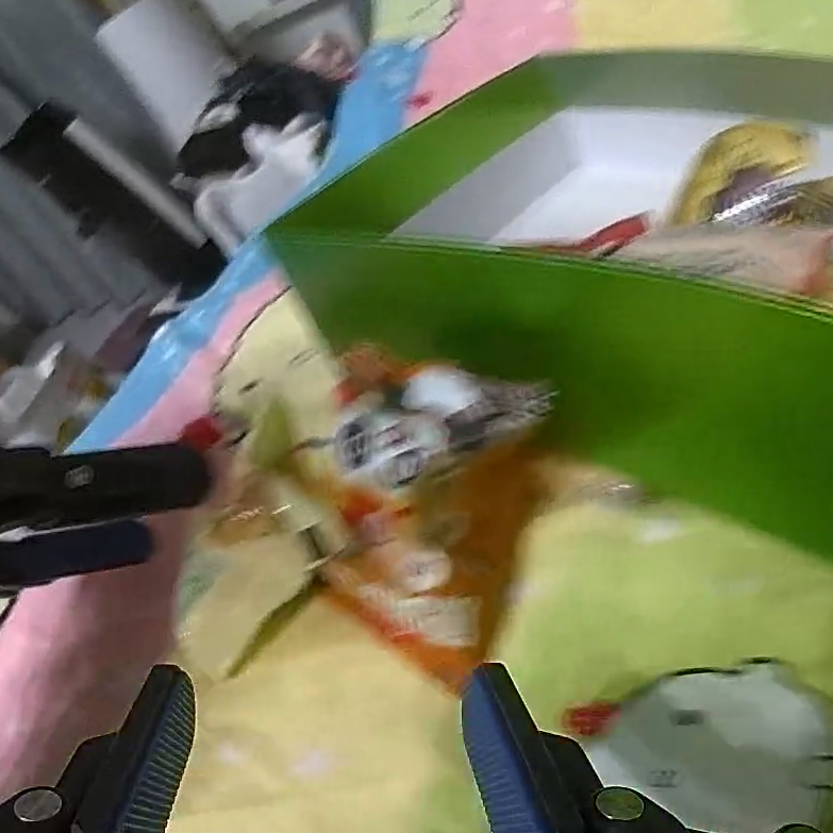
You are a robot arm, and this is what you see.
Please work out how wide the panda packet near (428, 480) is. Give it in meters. 0.066 meters
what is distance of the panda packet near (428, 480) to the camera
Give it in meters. 0.171 meters
